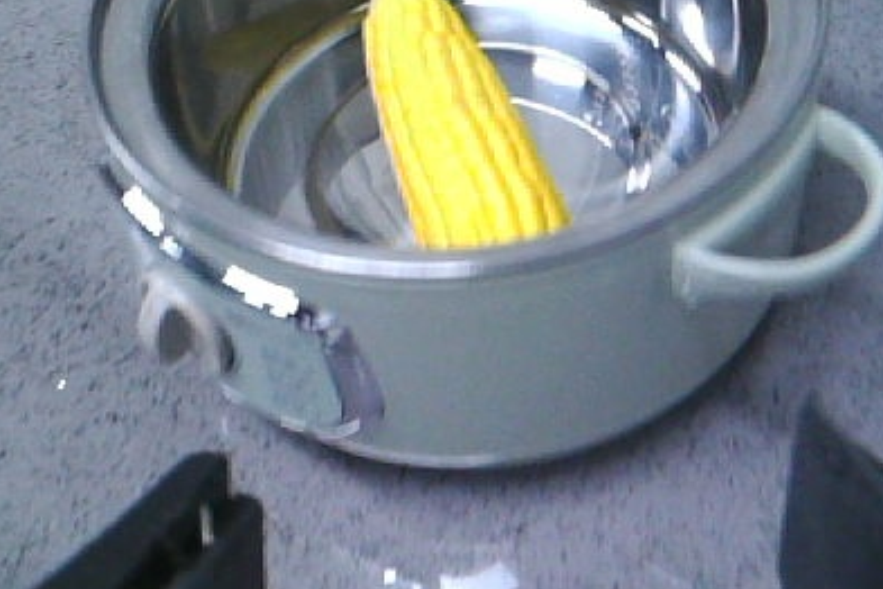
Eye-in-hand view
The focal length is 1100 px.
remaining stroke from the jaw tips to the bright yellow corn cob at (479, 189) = 24.1 centimeters
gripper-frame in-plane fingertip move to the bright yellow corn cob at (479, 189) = 0.9 centimeters left, 4.5 centimeters down
